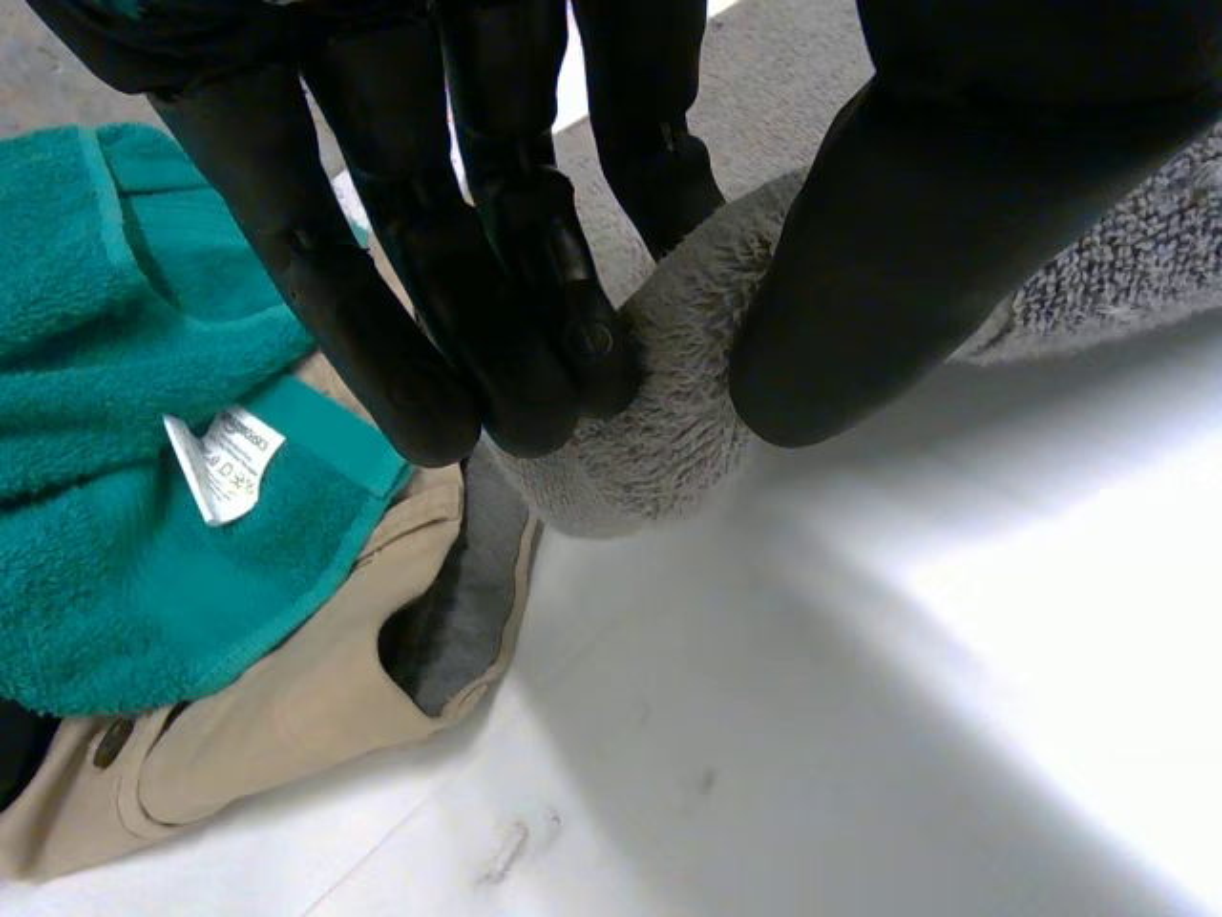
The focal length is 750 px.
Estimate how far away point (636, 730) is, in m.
0.186
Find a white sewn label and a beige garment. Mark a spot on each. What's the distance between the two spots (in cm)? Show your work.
White sewn label: pixel (222, 461), depth: about 27.3 cm
Beige garment: pixel (289, 709), depth: about 19.2 cm
Gap in the image plane: about 8.8 cm
Depth gap = 27.3 - 19.2 = 8.1 cm
Straight-line distance = sqrt(gap in the image plane^2 + depth gap^2) = sqrt(8.8^2 + 8.1^2) = 12.0 cm
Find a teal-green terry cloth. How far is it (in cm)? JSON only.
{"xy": [96, 480], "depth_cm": 26.2}
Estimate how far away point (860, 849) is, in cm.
15.4
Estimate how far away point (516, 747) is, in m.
0.196
